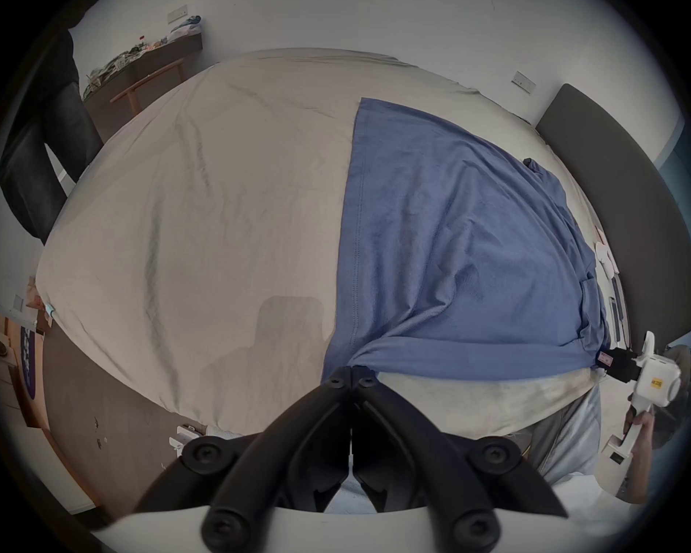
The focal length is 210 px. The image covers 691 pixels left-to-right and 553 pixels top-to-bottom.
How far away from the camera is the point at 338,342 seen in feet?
0.544

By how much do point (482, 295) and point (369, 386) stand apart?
0.618ft

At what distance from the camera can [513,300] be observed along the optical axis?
205 mm

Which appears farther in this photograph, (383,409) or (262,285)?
(262,285)

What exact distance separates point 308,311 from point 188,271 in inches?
5.13

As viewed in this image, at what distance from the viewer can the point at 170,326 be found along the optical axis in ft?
0.481

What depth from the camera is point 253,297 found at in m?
0.170

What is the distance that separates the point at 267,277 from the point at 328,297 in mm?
58

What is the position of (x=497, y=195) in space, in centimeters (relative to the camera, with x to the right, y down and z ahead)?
(26.8, -14.3, 28.3)

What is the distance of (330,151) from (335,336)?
23.9 cm

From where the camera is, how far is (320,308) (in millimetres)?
176

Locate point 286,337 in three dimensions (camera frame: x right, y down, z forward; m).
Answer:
(-0.049, 0.050, 0.162)

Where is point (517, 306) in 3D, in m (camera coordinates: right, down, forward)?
(0.218, 0.038, 0.203)

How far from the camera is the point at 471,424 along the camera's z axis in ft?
0.478

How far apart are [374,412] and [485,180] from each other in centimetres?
39.9

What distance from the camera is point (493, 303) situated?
0.200 metres

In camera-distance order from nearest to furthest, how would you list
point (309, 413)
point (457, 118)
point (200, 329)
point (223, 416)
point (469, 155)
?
point (309, 413) < point (223, 416) < point (200, 329) < point (469, 155) < point (457, 118)

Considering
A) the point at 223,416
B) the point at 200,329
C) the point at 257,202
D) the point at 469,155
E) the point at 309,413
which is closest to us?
the point at 309,413

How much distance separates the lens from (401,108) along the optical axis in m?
0.356

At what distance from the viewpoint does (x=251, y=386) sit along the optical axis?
143 mm

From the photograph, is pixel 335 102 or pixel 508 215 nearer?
pixel 508 215

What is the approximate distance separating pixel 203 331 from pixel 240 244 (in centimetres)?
9.0

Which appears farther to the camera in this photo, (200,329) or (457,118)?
(457,118)
